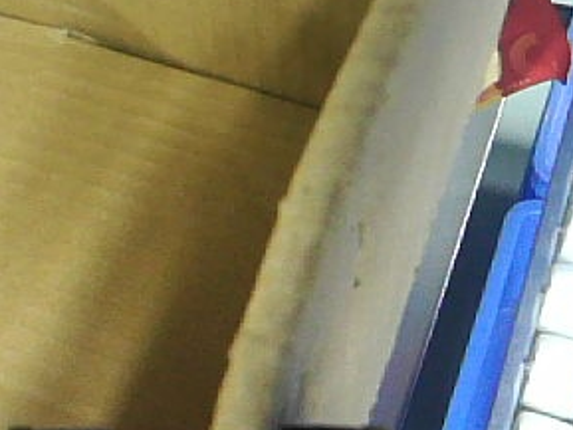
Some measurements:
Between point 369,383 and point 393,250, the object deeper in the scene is point 369,383.
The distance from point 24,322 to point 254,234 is 3.0 inches.
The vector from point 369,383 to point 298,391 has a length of 3.7 inches.
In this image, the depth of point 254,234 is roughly 12.3 inches.
